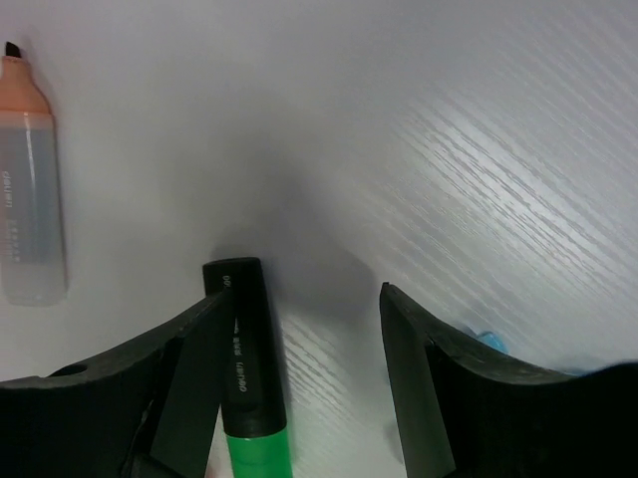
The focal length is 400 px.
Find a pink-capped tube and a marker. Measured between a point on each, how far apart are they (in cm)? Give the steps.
Pink-capped tube: at (29, 199), depth ≈ 16.0 cm
Marker: at (244, 382), depth ≈ 15.7 cm
Gap across the image ≈ 11.6 cm
Depth gap = 16.0 - 15.7 = 0.3 cm
Total distance = sqrt(gap across the image^2 + depth gap^2) = sqrt(11.6^2 + 0.3^2) = 11.6 cm
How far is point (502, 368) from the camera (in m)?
0.070
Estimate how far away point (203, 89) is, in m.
0.150
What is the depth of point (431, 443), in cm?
7.9
